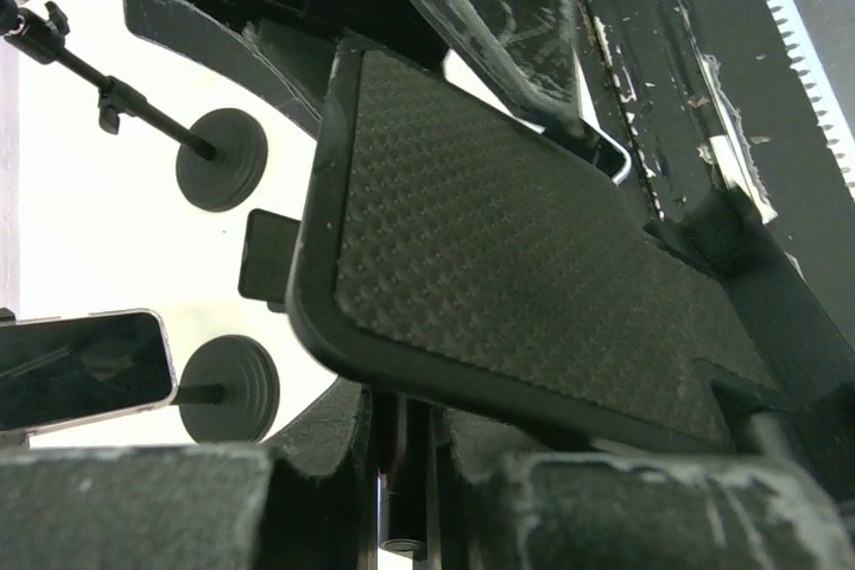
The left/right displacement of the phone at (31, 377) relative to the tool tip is 23 centimetres left.
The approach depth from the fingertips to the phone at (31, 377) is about 8 centimetres.
